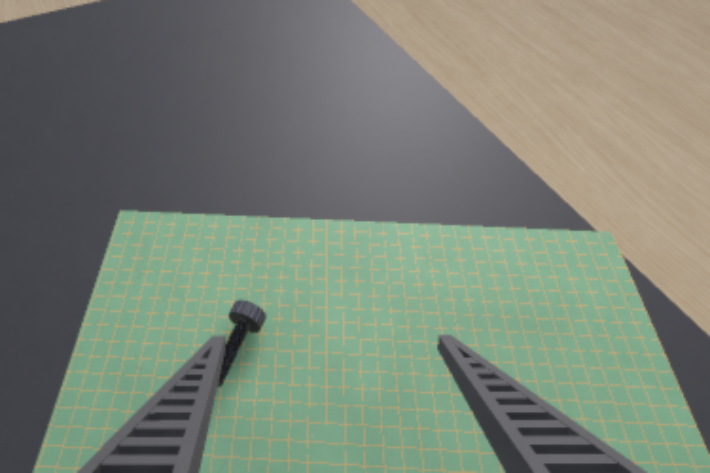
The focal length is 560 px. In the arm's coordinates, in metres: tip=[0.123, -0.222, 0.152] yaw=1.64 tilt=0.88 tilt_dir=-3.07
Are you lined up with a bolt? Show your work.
Bolt: pixel (243, 324)
Where the gripper would land if lowered straight down: (314, 468)
Gap right in the picture ≈ -0.036 m
Gap up in the picture ≈ 0.066 m
Picture right, in the arm's axes = (cos(yaw), sin(yaw)) = (cos(1.64), sin(1.64)) = (-0.069, 0.998)
Picture up, in the arm's axes = (-sin(yaw), cos(yaw)) = (-0.998, -0.069)
Move = gap right × picture right + gap up × picture up = -0.036 × (-0.069, 0.998) + 0.066 × (-0.998, -0.069) = (-0.063, -0.040) m
Goal = tip + move = (0.123, -0.222) + (-0.063, -0.040) = (0.060, -0.262) m
Length of the move = √((-0.063)² + (-0.040)²) = 0.075 m
Lined up (within 0.02 m)? 0.075 ≥ 0.02, so no
